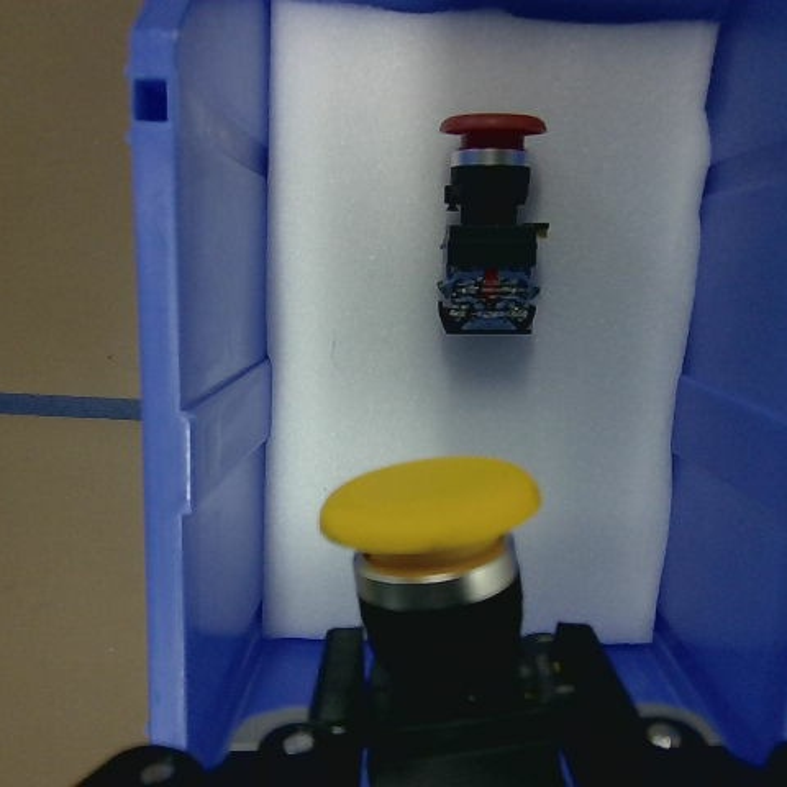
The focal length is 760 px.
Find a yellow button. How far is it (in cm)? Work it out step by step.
Pixel: (423, 507)
Edges: (319, 521), (539, 490)
Span in pixels = √((539 - 319)² + (521 - 490)²) = 222 px
Actual span ≈ 4.2 cm
Depth = focal length · actual span / span in pixels = 760 · 4.2 / 222 = 14.4 cm
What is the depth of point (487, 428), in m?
0.318
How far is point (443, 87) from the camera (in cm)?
29.4
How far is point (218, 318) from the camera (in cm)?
24.3
